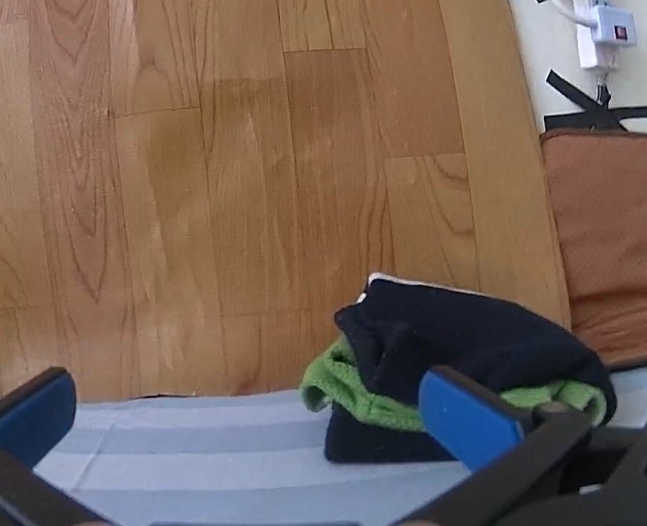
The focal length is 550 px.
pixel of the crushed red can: can't see any crushed red can
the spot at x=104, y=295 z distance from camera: 531 millimeters
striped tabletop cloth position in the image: x=212, y=446
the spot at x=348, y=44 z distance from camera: 543 millimeters
